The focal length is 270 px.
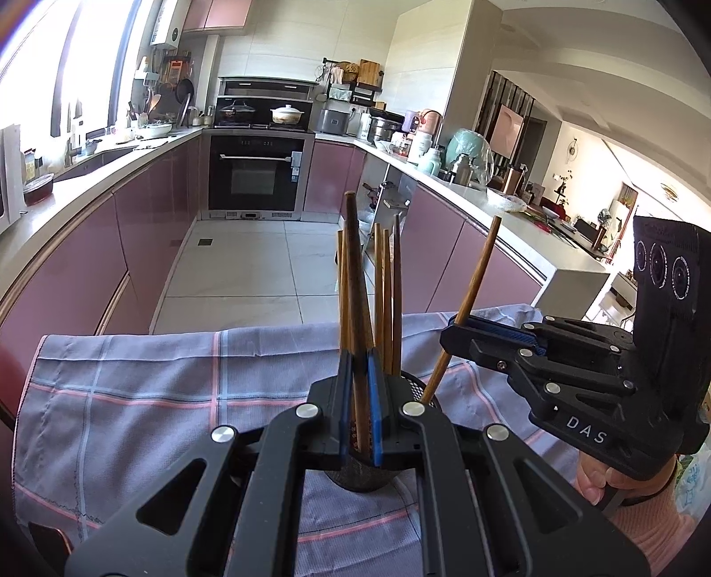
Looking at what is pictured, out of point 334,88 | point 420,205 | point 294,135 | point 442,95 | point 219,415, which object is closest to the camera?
point 219,415

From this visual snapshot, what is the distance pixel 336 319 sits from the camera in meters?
1.47

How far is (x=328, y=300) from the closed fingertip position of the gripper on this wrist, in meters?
1.48

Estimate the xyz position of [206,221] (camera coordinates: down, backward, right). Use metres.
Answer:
(-0.561, -2.041, -1.291)

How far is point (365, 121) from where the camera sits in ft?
6.64

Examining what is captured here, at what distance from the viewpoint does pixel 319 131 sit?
6.670 feet

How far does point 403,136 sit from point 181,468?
2000 millimetres

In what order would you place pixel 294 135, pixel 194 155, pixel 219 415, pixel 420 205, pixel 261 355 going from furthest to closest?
pixel 294 135 > pixel 194 155 > pixel 420 205 > pixel 261 355 > pixel 219 415

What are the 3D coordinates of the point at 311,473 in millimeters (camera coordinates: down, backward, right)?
(176, -212, -44)

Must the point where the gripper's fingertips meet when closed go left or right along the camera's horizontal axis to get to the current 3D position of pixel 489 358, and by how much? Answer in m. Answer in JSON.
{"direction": "right", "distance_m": 0.066}

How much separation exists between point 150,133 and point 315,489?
6.201 feet

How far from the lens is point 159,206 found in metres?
1.06

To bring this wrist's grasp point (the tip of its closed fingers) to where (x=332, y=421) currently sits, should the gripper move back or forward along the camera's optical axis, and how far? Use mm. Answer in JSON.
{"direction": "back", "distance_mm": 53}

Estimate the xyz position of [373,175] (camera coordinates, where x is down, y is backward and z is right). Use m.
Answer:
(-0.789, -1.829, 0.112)

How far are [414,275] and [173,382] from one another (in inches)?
47.47

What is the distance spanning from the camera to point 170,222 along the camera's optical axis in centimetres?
129.6

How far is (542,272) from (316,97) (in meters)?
2.46

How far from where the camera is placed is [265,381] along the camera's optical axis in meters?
0.28

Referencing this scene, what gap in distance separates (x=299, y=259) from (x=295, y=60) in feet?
6.37

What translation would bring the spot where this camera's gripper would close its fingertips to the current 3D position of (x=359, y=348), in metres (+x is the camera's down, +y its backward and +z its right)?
(-0.008, 0.012, 0.001)

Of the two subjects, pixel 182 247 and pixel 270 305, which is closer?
pixel 270 305

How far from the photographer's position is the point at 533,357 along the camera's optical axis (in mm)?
110

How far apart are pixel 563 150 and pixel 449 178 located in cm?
410.5

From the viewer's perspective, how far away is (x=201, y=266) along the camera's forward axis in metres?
1.57

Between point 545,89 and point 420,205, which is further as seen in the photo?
point 545,89

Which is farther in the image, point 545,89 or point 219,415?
point 545,89

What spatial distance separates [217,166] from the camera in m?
1.82
